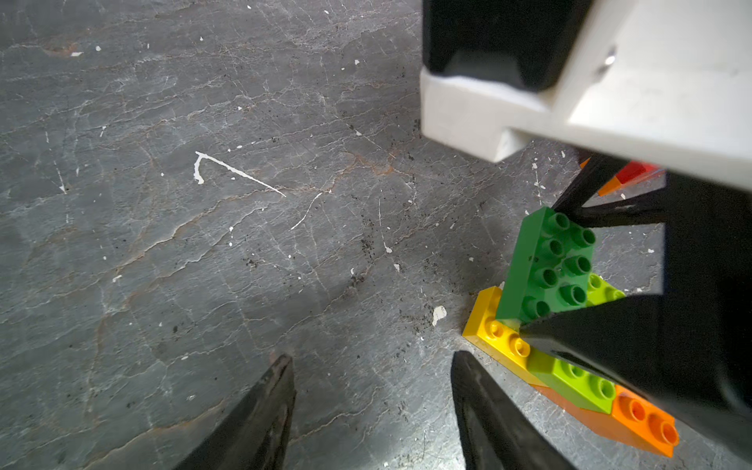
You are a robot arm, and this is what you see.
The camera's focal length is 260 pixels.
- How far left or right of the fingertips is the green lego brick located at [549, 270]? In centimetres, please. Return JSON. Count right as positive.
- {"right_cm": 8.8}
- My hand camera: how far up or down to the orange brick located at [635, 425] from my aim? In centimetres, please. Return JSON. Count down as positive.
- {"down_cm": 5.9}
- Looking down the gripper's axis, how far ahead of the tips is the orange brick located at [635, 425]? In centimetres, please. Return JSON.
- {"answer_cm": 1.4}
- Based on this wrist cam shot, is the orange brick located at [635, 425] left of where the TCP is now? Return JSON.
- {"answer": false}
